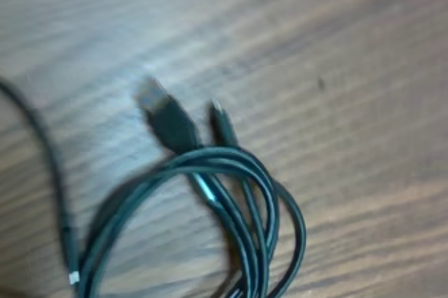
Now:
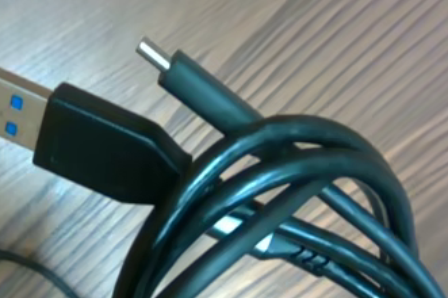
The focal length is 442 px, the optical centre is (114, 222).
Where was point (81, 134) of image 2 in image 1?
moved
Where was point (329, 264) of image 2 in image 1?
on the gripper
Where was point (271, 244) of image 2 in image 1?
on the gripper
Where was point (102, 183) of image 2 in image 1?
on the gripper
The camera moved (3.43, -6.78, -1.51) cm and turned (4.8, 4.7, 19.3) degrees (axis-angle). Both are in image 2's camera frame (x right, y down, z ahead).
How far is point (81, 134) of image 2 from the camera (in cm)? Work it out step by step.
Match in image 1: it moved, so can't triangulate
Estimated depth ~ 9.7 cm
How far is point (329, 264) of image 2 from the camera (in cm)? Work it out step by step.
Match in image 1: it moves with the camera, so can't triangulate
Estimated depth ~ 10.3 cm
